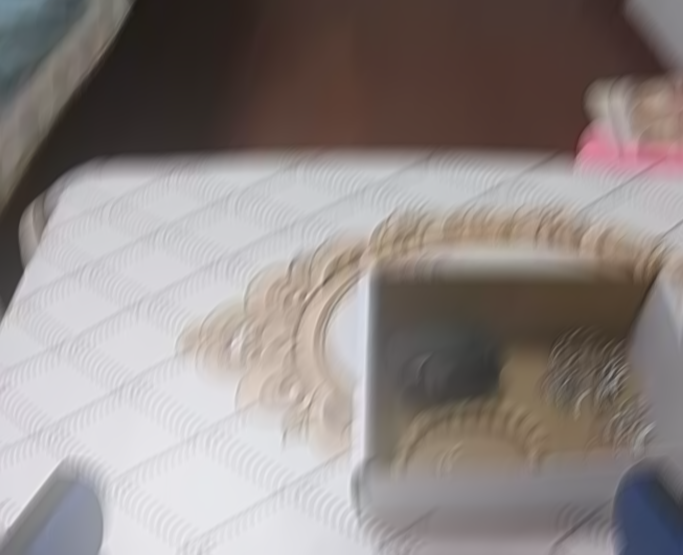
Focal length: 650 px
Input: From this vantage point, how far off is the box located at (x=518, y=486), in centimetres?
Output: 28.9 cm
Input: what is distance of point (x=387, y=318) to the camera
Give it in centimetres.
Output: 38.1 cm
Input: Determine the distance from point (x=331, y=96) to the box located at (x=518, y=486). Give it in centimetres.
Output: 119.6 cm
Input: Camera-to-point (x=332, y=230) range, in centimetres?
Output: 47.6 cm
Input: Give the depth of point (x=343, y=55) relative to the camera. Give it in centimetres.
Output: 148.2 cm
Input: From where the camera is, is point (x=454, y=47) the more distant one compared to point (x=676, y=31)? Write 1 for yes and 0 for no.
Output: 1
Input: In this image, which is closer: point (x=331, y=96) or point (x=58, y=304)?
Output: point (x=58, y=304)
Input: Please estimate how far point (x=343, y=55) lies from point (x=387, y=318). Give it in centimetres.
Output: 123.4 cm
